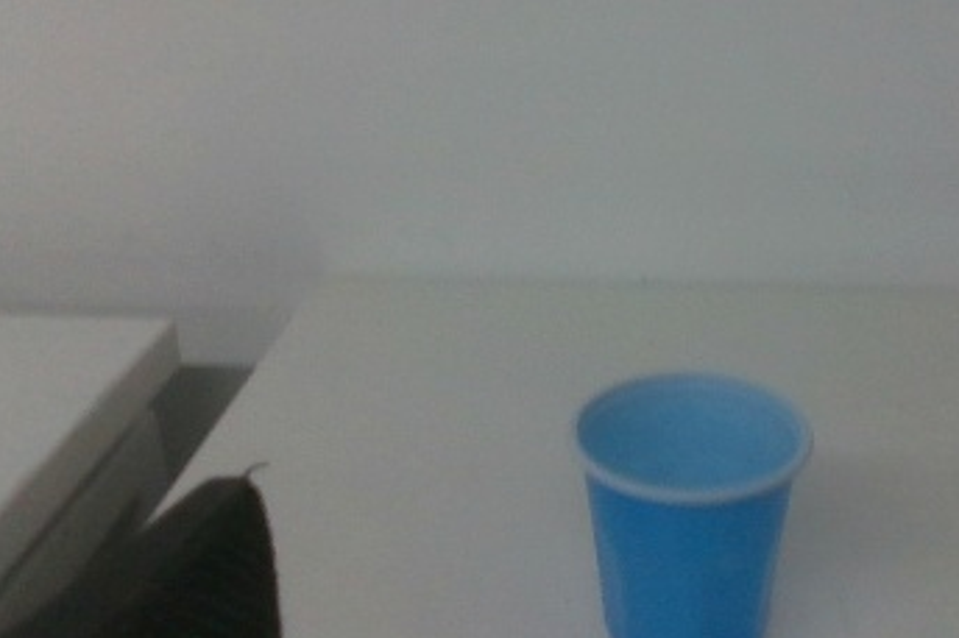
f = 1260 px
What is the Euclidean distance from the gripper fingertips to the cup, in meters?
0.239 metres.

